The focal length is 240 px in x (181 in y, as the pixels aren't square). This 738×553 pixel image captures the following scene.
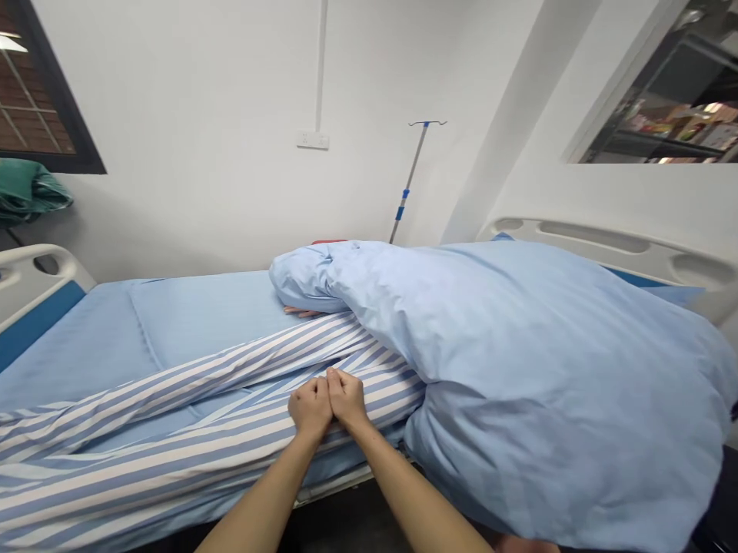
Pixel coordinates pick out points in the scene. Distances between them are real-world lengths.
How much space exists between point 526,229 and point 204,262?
5.584 feet

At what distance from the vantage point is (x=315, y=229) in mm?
1320

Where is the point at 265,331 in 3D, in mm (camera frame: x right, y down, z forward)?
(-320, 224, 686)

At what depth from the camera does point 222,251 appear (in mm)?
1159

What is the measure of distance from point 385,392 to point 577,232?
1401 millimetres

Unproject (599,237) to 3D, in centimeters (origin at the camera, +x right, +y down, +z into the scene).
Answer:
(104.5, -24.1, 132.1)

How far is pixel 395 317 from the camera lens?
45.9 cm

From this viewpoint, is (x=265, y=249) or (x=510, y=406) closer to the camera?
(x=510, y=406)

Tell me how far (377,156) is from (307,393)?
4.775 ft

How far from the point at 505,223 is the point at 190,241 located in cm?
168.9

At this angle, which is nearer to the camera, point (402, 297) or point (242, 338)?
point (402, 297)

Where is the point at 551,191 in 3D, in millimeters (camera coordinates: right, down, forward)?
(866, -550, 1337)

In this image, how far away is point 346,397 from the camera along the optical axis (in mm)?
377

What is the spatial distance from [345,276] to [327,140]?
1.18 m

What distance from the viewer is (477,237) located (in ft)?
5.57

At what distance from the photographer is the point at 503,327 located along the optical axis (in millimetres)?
402

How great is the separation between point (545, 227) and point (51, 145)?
7.935ft

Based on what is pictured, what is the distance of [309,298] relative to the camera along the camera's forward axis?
69.0 centimetres

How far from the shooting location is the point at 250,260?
122.4 cm

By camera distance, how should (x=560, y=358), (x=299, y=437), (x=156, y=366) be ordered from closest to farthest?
(x=299, y=437)
(x=560, y=358)
(x=156, y=366)

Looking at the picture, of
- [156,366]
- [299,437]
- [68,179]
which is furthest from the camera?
[68,179]

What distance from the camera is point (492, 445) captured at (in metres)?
0.34
